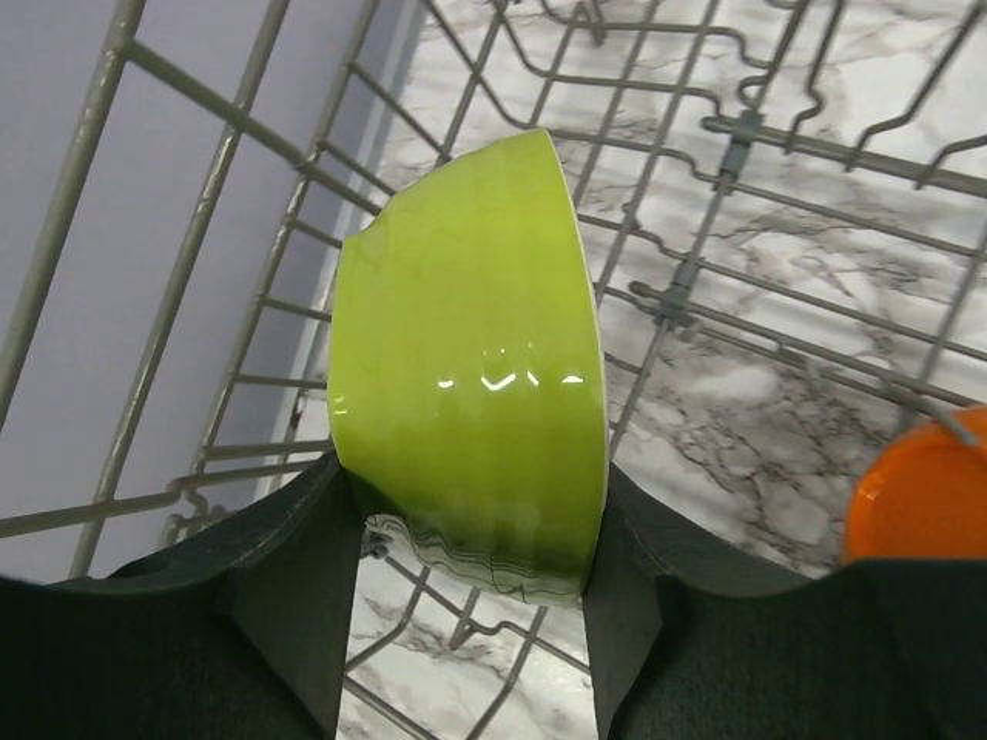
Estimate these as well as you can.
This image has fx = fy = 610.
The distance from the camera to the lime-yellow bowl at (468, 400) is 10.5 centimeters.
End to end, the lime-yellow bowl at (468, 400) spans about 8.9 centimeters.
